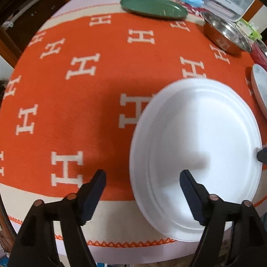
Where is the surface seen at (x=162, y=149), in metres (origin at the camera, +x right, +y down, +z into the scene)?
(0.032, 0.018, 0.139)

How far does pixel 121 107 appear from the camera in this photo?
0.501 ft

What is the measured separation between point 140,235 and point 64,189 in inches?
4.43

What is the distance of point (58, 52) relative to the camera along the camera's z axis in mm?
167

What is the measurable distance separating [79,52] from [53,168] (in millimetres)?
183

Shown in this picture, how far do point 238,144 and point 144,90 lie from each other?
0.545 ft

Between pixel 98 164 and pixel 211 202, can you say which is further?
pixel 98 164

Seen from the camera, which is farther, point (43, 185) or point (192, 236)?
point (43, 185)

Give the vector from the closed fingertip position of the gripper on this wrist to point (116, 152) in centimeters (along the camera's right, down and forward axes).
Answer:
(-2.8, -2.0, 1.4)

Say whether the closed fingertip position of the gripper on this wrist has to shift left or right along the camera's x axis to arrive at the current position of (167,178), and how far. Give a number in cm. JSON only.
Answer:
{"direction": "right", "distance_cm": 3.1}

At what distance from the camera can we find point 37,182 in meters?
0.129

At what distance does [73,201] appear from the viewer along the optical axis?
68 mm

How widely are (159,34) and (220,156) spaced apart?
0.237m

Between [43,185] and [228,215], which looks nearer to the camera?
[228,215]

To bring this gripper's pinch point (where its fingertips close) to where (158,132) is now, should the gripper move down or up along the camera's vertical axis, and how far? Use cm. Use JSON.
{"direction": "up", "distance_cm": 4.2}

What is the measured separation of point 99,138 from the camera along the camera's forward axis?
0.474 feet

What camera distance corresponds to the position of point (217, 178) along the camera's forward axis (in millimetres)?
138

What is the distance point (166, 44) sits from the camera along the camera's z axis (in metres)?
0.178

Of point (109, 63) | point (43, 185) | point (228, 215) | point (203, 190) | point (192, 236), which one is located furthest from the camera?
point (109, 63)

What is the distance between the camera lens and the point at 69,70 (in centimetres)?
16.0

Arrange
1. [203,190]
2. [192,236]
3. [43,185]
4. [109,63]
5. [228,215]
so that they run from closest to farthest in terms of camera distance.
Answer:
[228,215] → [203,190] → [192,236] → [43,185] → [109,63]

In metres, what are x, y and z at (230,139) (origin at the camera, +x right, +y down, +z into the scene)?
(0.143, 0.008, 0.148)

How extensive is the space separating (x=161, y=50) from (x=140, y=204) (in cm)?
22.2

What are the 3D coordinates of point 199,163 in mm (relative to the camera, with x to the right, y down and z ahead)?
(83, 37, 140)

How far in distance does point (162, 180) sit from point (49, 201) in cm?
15.3

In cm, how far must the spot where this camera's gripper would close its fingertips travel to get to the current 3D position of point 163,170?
2.6

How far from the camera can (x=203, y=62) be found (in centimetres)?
17.7
